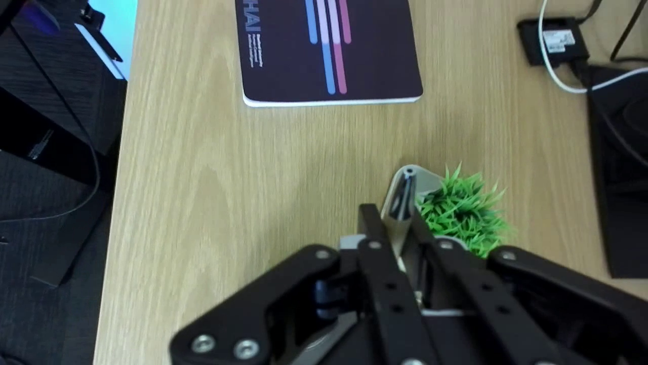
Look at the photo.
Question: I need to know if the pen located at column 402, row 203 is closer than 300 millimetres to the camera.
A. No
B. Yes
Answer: B

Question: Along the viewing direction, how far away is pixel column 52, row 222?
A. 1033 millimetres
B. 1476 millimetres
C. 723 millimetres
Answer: A

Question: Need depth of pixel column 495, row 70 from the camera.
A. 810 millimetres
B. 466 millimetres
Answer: B

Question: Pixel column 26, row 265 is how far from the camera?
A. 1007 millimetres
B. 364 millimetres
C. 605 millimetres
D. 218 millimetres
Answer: A

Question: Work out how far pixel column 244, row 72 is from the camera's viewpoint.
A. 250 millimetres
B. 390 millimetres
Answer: B

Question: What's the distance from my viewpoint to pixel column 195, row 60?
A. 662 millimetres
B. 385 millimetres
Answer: B

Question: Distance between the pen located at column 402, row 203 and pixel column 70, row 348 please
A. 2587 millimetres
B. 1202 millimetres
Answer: B

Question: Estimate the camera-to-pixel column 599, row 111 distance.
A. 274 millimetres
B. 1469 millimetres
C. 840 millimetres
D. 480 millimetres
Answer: D

